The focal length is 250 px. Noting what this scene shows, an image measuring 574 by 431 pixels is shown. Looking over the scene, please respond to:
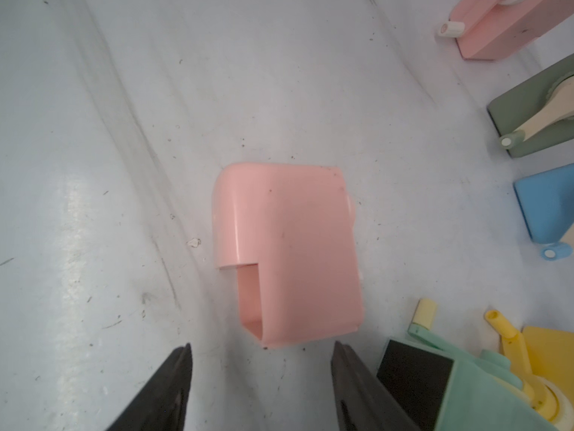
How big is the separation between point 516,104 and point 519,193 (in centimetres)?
7.4

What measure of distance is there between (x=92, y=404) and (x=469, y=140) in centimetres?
33.2

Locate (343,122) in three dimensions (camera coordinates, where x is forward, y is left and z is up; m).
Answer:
(0.203, -0.042, 0.068)

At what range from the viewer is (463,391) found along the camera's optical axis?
13.0cm

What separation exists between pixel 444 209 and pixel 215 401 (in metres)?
0.215

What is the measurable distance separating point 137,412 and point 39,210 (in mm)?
120

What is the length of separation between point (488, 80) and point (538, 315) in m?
0.212

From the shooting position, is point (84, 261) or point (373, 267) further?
point (373, 267)

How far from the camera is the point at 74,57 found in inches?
5.47

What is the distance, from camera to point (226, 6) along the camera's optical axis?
184 mm

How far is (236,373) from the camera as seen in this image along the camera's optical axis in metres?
0.141

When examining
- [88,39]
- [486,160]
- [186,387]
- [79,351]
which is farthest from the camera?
[486,160]

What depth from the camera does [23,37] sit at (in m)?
0.131

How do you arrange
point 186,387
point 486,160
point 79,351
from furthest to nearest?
point 486,160, point 79,351, point 186,387

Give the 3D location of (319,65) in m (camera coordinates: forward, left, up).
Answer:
(0.205, -0.025, 0.111)

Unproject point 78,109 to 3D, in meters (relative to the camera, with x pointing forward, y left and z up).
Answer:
(0.135, 0.122, 0.057)

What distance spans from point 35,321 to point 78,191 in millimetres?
64

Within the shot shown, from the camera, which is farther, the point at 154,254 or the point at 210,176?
the point at 210,176

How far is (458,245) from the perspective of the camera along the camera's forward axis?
221 mm

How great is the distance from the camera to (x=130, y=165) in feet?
0.458

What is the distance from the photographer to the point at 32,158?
12.2 cm

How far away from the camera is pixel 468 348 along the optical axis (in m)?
0.206

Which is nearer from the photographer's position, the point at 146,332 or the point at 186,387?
the point at 186,387
